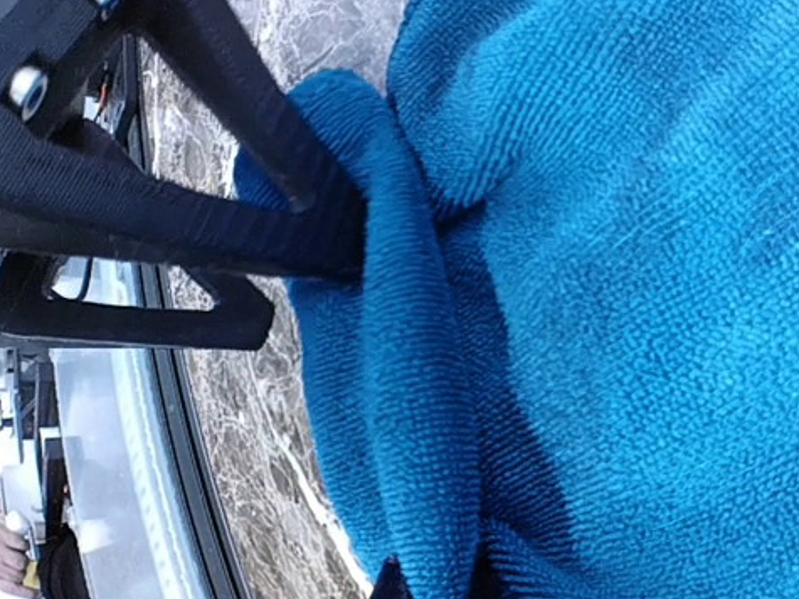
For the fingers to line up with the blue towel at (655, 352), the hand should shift 2.9 centimeters right.
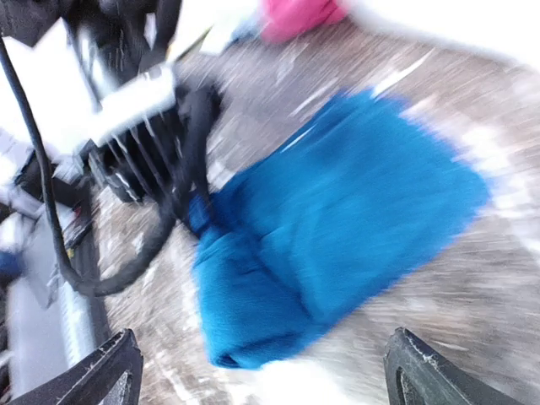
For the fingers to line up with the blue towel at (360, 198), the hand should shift 6.2 centimeters right.
